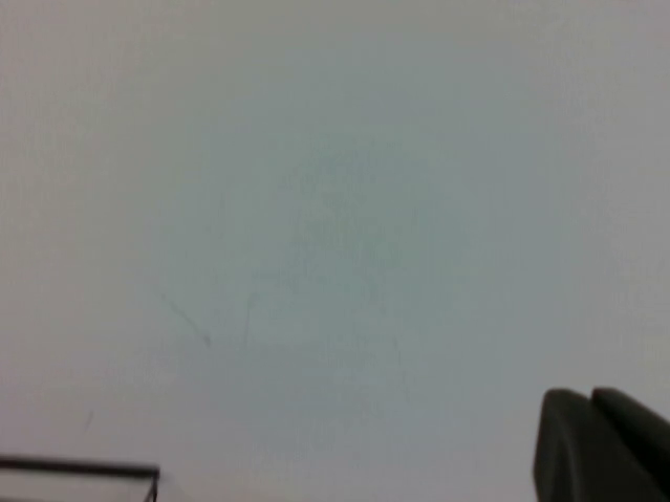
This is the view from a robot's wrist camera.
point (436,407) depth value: 57.1 cm
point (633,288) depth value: 53.4 cm
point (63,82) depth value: 53.8 cm
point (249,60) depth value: 52.1 cm
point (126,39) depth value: 52.7 cm
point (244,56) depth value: 52.1 cm
